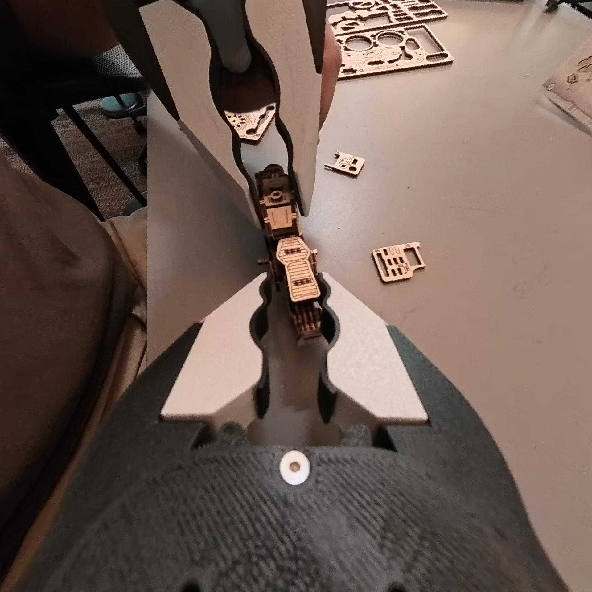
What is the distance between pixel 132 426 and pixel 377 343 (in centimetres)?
7.4

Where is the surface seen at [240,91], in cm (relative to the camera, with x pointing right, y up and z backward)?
(-3.5, 12.8, -15.6)

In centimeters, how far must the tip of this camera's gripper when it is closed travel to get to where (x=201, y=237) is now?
9.8

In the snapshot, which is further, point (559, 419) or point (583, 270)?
point (583, 270)

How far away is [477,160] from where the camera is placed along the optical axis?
23.0cm

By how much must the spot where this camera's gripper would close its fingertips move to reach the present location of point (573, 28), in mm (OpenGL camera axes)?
(360, 332, -169)

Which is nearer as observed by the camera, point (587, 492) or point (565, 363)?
point (587, 492)

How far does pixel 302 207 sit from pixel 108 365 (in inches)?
7.88

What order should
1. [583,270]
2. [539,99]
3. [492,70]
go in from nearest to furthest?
[583,270] < [539,99] < [492,70]

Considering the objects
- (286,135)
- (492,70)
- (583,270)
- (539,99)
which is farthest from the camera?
(492,70)

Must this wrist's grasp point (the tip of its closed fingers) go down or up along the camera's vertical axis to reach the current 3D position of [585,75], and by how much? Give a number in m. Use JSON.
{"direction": "up", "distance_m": 0.192}

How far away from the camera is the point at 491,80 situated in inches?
11.09

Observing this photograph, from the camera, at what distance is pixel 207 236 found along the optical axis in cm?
20.3

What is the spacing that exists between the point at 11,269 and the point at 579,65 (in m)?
0.495

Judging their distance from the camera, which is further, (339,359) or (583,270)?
(583,270)

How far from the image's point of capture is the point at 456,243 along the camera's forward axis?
193mm

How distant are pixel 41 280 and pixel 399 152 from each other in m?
0.308

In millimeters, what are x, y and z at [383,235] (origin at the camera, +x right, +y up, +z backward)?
(70, 49, -199)

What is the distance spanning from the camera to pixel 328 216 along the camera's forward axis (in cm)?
20.9

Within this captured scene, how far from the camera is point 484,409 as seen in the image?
0.145 meters

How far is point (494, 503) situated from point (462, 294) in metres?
0.156

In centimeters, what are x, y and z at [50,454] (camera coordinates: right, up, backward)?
(-15.6, -10.1, -15.8)

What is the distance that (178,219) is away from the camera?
21.2 cm

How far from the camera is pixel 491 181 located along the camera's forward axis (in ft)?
0.718

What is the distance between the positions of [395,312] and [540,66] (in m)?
0.371

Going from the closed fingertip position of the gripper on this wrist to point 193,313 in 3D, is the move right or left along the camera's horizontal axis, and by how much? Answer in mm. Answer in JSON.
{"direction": "left", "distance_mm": 73}

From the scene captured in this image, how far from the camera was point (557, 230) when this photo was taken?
19.5 centimetres
